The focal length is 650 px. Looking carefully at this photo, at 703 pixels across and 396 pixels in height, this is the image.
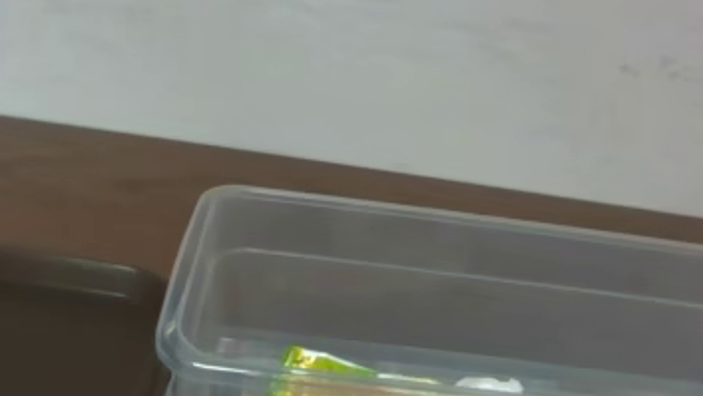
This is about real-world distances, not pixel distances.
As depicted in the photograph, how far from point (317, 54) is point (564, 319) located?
0.325m

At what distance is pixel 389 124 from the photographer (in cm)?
60.7

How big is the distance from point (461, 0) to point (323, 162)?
185 millimetres

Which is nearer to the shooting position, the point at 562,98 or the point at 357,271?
the point at 357,271

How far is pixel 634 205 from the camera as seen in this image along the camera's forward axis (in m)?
0.657

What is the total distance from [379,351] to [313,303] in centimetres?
5.1

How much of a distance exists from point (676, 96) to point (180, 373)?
1.803 feet

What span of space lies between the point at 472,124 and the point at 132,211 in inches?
12.46

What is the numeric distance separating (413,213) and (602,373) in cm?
15.8

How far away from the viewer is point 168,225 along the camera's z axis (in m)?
0.466

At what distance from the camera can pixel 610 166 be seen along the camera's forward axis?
637 mm

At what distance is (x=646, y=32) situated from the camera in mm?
584

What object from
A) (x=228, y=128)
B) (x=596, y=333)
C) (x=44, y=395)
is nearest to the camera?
(x=44, y=395)

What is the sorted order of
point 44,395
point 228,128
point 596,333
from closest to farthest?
point 44,395 → point 596,333 → point 228,128

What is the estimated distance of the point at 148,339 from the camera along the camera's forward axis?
1.145ft

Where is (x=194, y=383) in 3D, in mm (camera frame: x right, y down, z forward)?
(-54, 63, 213)

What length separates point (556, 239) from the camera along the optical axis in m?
0.330

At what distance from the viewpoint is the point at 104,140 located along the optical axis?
22.61 inches

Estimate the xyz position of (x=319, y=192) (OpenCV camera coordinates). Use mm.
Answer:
(-28, -4, 562)

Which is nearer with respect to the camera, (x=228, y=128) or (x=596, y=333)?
(x=596, y=333)

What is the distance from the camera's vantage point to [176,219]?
0.477 m

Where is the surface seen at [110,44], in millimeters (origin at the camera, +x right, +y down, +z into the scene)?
(-212, -134, 563)

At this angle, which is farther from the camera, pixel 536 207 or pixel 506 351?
pixel 536 207
